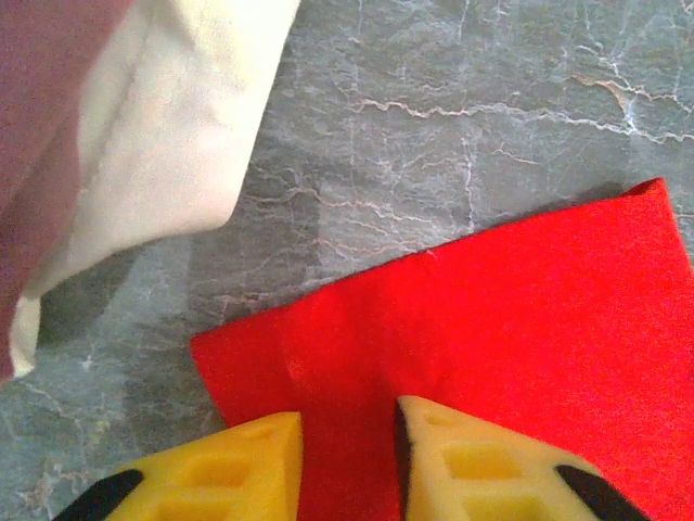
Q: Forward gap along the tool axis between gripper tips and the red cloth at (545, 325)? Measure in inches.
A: 0.7 inches.
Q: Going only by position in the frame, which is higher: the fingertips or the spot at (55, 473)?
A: The fingertips.
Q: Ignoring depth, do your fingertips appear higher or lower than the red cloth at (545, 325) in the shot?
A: Lower.
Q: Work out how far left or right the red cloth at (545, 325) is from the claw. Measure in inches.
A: Right 1.9 inches.
